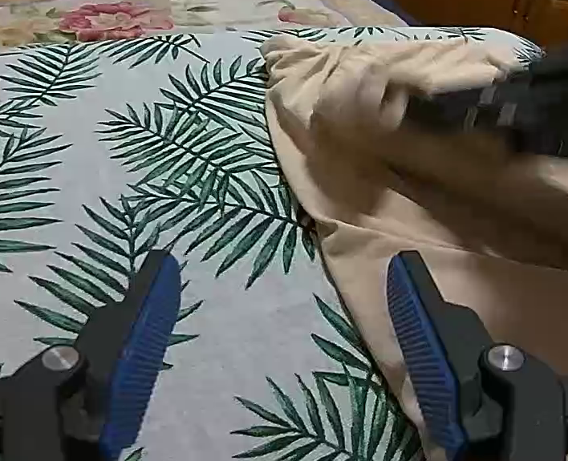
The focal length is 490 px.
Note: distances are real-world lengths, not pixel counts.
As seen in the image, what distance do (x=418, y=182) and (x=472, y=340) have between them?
172mm

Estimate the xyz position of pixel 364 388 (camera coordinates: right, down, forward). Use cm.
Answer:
(3.3, 6.6, 19.6)

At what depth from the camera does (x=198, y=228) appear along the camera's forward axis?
0.244m

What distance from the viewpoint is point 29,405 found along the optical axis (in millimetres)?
68

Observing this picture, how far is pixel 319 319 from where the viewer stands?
218 mm

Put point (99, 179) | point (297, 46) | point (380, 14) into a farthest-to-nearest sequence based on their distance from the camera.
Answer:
1. point (380, 14)
2. point (297, 46)
3. point (99, 179)

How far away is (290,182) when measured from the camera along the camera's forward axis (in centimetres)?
27.3

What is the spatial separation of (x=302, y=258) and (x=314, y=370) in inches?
2.38

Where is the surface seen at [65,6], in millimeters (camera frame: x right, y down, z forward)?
(-538, -520, 1022)

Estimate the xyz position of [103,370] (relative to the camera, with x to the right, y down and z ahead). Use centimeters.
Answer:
(-3.1, 2.5, 8.0)

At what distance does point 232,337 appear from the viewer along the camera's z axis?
8.08 inches

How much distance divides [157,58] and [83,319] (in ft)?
0.753

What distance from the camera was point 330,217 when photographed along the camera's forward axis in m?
0.248

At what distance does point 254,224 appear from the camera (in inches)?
9.91

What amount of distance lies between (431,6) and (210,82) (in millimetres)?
1734

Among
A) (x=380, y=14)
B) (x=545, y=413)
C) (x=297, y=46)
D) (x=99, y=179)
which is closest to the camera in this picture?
(x=545, y=413)

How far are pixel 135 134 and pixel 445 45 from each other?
0.901 ft

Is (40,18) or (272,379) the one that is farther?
(40,18)

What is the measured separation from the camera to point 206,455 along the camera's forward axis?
168 mm

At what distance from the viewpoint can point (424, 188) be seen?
24.9 cm

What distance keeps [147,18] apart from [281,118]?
2.874 ft

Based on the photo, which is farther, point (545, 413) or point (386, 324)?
point (386, 324)

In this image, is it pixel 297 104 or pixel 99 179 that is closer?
pixel 99 179
